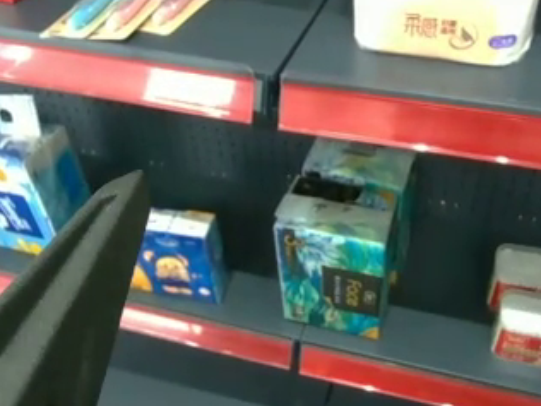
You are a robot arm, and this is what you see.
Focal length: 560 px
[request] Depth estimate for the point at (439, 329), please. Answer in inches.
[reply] 28.9 in.
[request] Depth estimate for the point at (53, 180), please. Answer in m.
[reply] 0.786 m.
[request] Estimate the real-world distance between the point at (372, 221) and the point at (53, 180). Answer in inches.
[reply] 17.2 in.
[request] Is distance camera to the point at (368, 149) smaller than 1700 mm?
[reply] Yes.
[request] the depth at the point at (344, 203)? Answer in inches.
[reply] 25.7 in.
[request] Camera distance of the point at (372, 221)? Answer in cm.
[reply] 63.1 cm.
